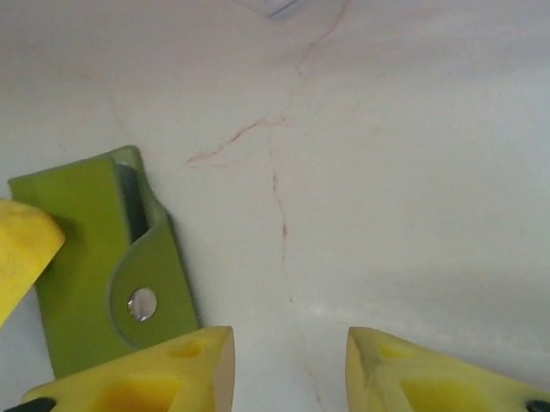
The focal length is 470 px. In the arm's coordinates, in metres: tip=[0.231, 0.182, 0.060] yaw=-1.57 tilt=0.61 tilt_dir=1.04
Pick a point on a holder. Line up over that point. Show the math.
Holder: pixel (96, 253)
Going straight down, the gripper lands at: (379, 272)
Offset right in the picture ≈ -0.104 m
Offset up in the picture ≈ -0.008 m (measured in the arm's xy plane; from this camera angle, the point appears above the landing spot)
Picture right, in the arm's axes = (cos(yaw), sin(yaw)) = (cos(-1.57), sin(-1.57)) = (0.001, -1.000)
Picture up, in the arm's axes = (-sin(yaw), cos(yaw)) = (1.000, 0.001)
Move = offset right · picture right + offset up · picture up = -0.104 · (0.001, -1.000) + (-0.008) · (1.000, 0.001) = (-0.008, 0.104) m
New position = tip + move = (0.231, 0.182) + (-0.008, 0.104) = (0.223, 0.286) m
Length of the move = √((-0.008)² + 0.104²) = 0.104 m
Already lined up (within 0.02 m)? 0.104 ≥ 0.02, so no
